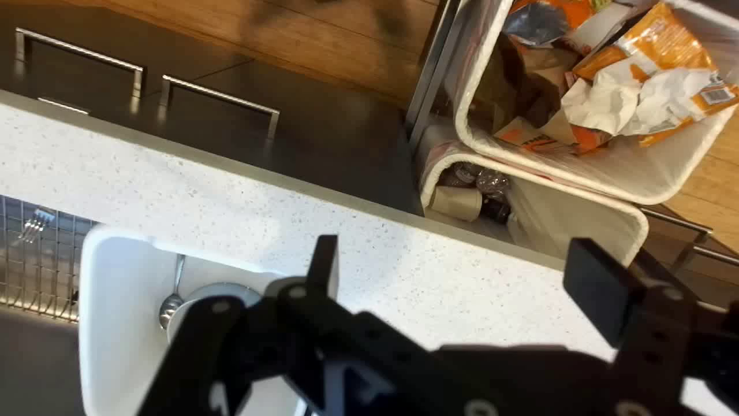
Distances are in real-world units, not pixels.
Now find how far the spot at pixel x=580, y=337 is from the spot at pixel x=175, y=192. Tell me briefly.
Around 484 mm.

I'd like the distance from the camera to the spot at pixel x=580, y=337. Tell me briefly.
Roughly 507 mm.

How far away does the spot at pixel x=331, y=43 sit from the point where this was shot? Tell me briefly.
The depth is 1262 mm.

